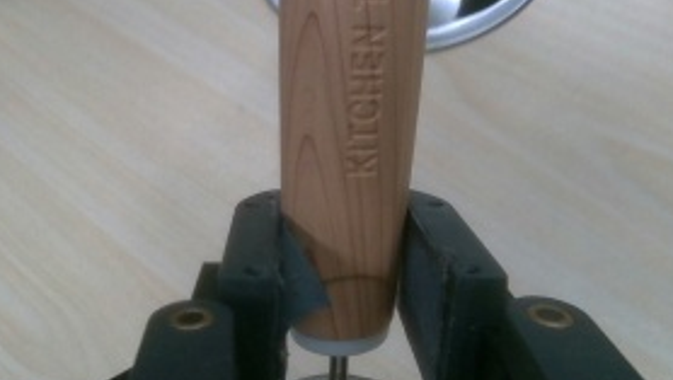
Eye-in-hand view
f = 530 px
> depth from camera for the wooden handle at (349, 90)
About 7.9 cm.
> distance camera pixel (85, 177)
About 23.4 cm.
> Less than 30 cm from the camera: is that where pixel (582, 182) is? Reply YES or NO.
YES.
